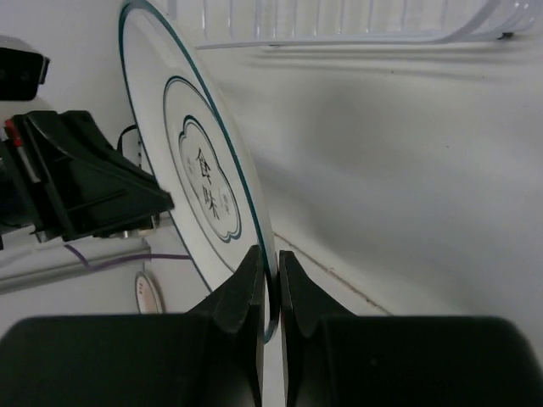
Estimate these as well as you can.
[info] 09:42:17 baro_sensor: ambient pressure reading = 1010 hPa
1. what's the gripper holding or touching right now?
the edge of a white plate
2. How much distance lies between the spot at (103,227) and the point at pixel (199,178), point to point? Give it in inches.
4.4 inches
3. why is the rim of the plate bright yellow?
it isn't yellow, the rim is a dark teal colour.
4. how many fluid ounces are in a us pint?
there are 16 us fluid ounces in a us pint.
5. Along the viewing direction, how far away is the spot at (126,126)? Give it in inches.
32.1 inches
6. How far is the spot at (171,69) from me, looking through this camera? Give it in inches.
6.5 inches
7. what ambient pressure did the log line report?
1010 hPa
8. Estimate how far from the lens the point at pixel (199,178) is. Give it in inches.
8.0 inches
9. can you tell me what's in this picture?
a wrist camera view of a dark gripper at a white plate with a dark teal rim and some writing in the middle, with a white rack, a pale surface and another black robotic-looking part around it.
